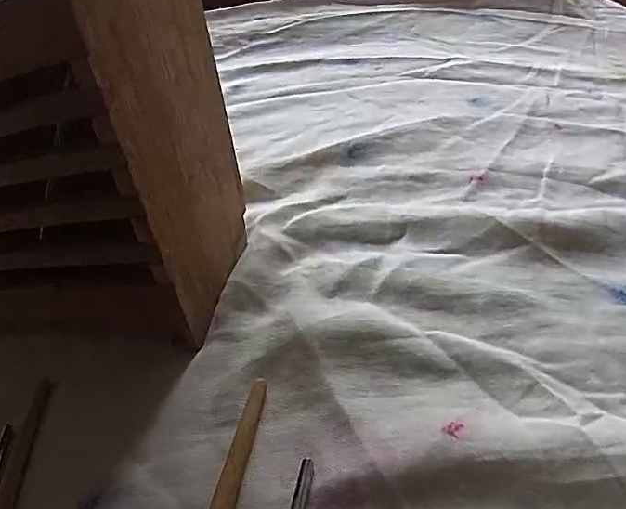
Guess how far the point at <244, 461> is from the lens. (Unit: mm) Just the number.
138

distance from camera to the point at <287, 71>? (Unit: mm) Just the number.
352

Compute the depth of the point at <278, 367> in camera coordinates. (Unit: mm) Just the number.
162

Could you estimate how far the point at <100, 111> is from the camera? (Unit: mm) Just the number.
126

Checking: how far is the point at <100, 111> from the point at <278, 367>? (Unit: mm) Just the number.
86

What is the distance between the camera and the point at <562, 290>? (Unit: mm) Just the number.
172

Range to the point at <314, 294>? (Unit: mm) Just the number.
184

